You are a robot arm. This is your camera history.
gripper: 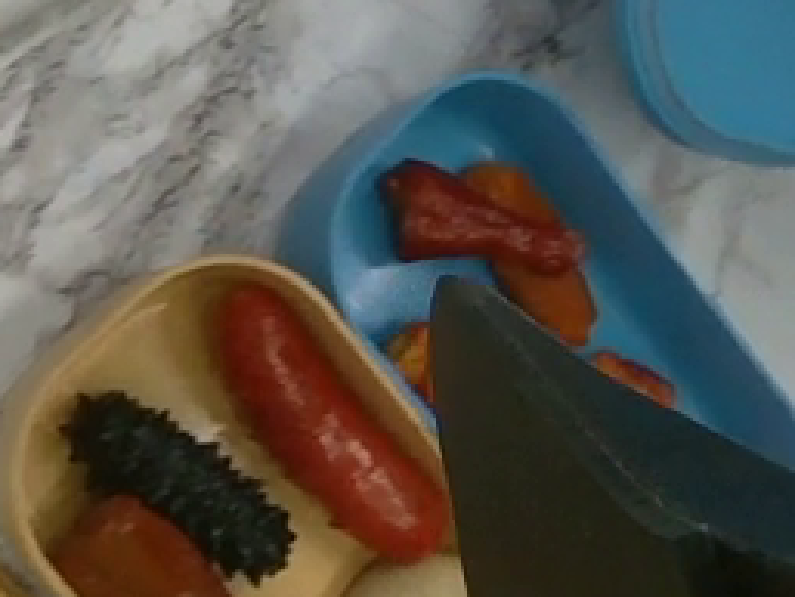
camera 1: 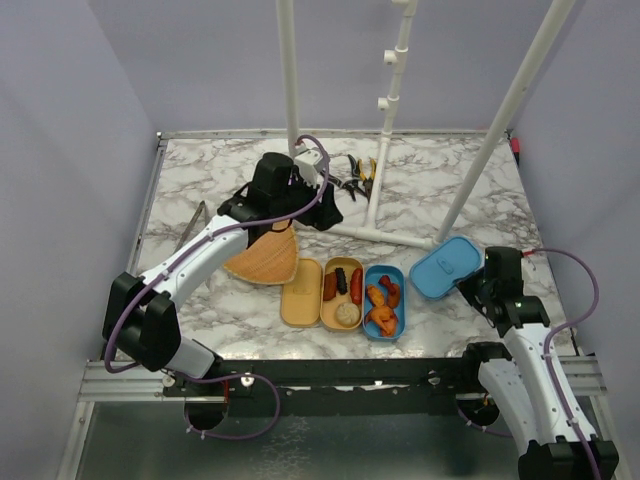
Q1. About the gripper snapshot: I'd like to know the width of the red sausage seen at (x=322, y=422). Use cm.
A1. 2.8 centimetres

